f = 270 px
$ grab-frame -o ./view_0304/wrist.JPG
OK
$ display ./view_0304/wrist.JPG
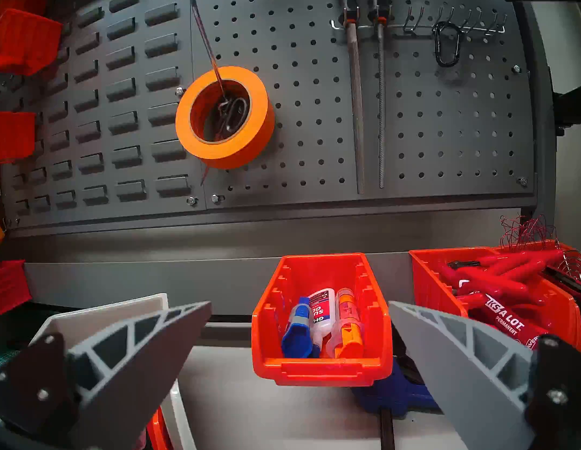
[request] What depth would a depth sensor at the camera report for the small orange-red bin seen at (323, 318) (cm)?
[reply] 26.2
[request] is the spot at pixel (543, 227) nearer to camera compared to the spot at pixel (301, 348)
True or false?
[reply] false
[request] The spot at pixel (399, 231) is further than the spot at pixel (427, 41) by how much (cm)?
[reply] 16.1
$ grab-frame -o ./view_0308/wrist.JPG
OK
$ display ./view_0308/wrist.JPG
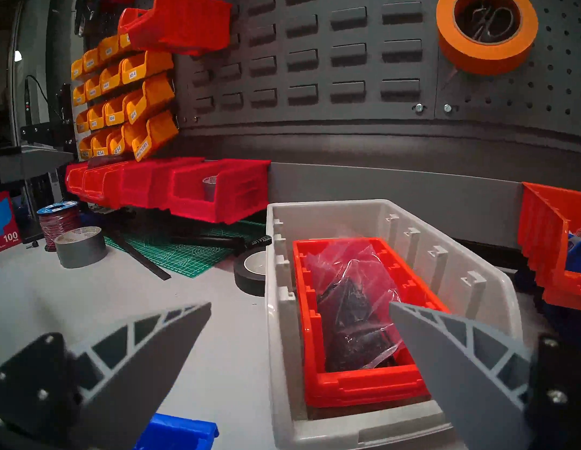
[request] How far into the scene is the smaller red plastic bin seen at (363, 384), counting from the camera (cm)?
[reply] 16.5
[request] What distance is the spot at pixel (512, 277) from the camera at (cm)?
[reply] 35.9
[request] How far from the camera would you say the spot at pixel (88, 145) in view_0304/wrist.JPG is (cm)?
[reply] 38.4
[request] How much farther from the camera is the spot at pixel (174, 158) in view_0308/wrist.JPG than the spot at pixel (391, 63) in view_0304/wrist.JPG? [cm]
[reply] 24.2
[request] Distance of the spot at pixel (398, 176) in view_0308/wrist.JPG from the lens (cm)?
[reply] 33.8
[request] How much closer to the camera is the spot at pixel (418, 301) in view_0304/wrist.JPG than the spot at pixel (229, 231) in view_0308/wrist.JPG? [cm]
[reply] 28.3
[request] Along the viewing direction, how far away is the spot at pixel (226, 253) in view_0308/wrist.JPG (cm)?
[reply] 47.6
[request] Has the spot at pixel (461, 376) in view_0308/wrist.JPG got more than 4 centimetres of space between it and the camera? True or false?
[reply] true
